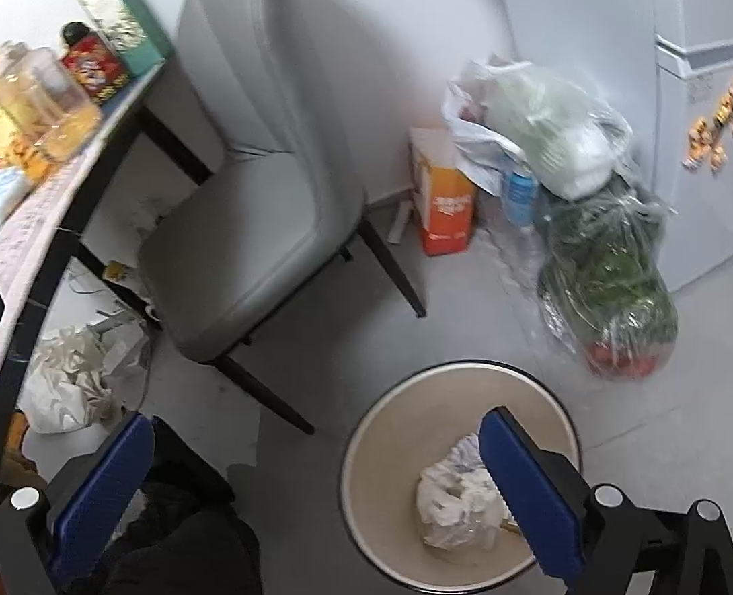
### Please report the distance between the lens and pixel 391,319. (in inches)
40.1

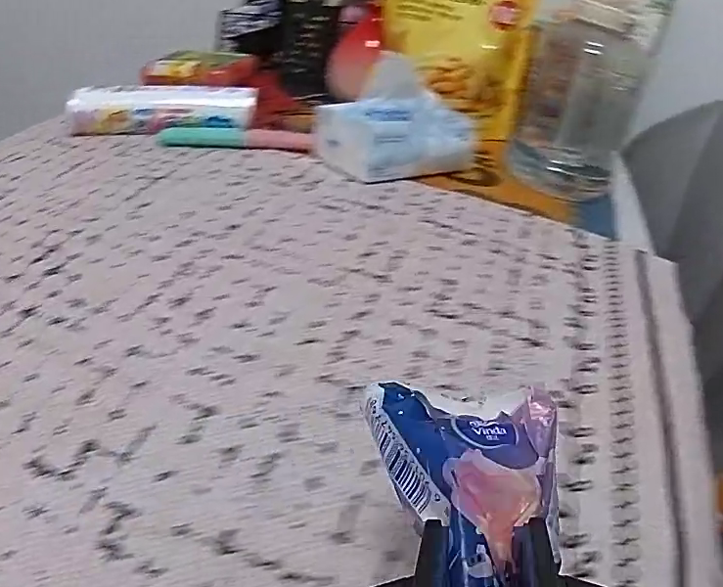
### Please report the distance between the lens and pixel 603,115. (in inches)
21.7

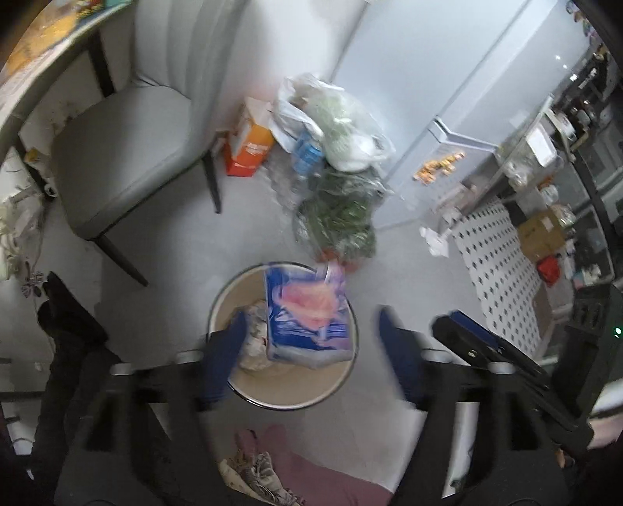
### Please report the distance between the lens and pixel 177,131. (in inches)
16.3

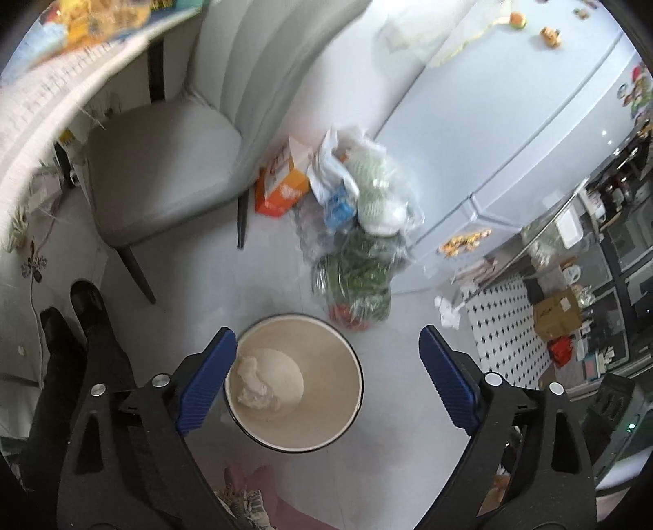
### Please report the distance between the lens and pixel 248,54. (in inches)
17.2

